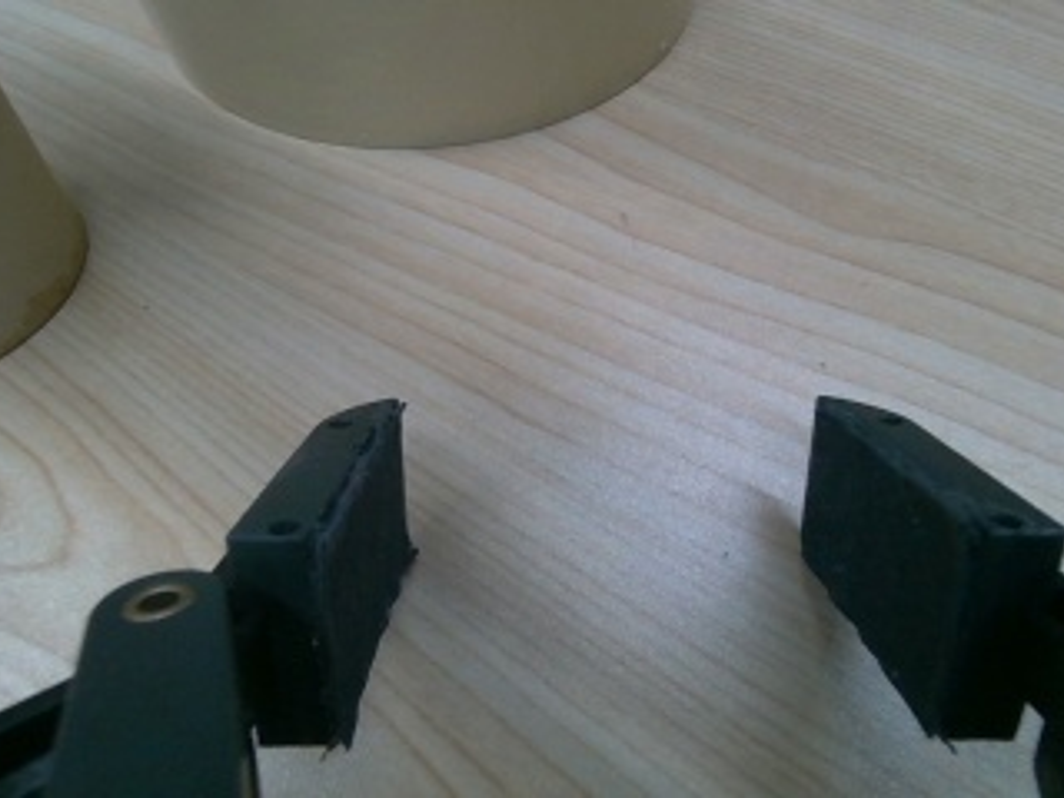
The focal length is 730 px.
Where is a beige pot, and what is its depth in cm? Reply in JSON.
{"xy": [367, 74], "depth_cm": 13.6}
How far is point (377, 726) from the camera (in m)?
0.094
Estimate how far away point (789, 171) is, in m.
0.148
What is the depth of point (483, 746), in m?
0.093
